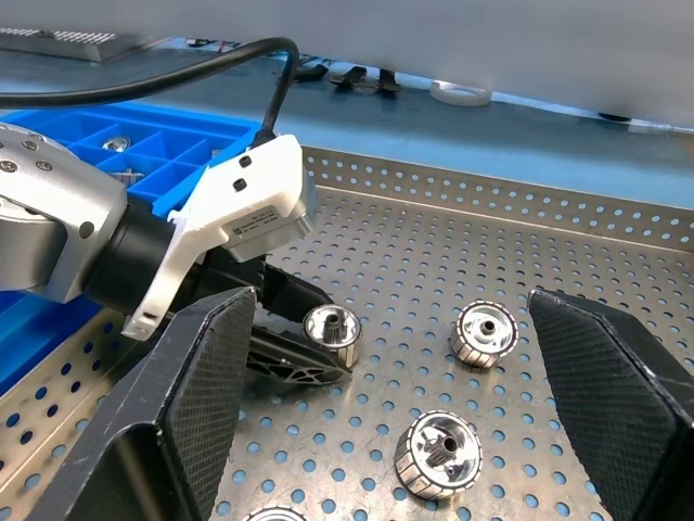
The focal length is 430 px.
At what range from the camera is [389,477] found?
0.681ft

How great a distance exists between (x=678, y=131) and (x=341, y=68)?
0.540 meters

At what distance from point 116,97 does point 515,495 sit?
0.256 metres

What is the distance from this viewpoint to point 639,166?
0.504 m

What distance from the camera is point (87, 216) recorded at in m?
0.160

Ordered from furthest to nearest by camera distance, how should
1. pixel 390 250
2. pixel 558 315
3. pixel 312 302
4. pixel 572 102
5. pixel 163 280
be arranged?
pixel 572 102
pixel 390 250
pixel 312 302
pixel 163 280
pixel 558 315

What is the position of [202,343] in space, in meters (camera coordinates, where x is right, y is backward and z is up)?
(-0.024, -0.073, -0.014)

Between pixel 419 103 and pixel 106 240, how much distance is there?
0.588 metres

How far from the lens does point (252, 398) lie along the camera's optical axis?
237 millimetres

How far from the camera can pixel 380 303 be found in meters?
0.304

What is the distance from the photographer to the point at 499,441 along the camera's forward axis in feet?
0.737

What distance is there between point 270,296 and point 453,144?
37.2cm

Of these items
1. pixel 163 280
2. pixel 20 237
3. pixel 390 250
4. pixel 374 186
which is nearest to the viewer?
pixel 20 237

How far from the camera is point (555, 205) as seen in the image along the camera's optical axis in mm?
390

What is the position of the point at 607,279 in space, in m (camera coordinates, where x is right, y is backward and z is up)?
(0.213, -0.339, -0.014)

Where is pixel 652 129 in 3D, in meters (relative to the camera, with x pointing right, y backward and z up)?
(0.446, -0.607, 0.190)

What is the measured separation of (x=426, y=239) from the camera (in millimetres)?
371

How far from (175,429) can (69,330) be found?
0.624ft

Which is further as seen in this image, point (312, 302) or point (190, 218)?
point (312, 302)

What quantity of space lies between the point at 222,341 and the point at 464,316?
0.208 meters

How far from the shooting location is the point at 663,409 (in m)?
0.060

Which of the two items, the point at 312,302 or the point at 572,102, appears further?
the point at 572,102

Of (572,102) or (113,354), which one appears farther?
(572,102)
